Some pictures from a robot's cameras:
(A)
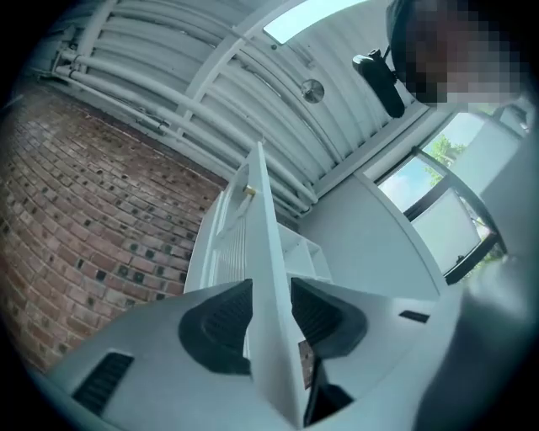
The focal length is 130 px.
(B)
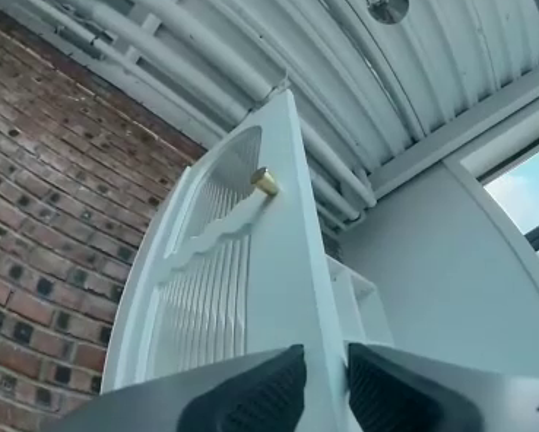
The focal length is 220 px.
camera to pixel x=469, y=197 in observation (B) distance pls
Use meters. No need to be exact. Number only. 1.0
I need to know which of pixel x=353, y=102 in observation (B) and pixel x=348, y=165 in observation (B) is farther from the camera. pixel x=348, y=165 in observation (B)
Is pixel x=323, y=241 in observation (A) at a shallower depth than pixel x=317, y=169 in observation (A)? yes
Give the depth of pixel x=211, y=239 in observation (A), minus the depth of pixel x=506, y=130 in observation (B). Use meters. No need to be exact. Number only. -0.6
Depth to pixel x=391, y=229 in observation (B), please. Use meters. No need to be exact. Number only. 1.4
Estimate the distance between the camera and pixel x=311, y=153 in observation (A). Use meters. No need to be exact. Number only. 1.5
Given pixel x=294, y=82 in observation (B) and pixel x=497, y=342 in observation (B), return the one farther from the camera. pixel x=294, y=82 in observation (B)
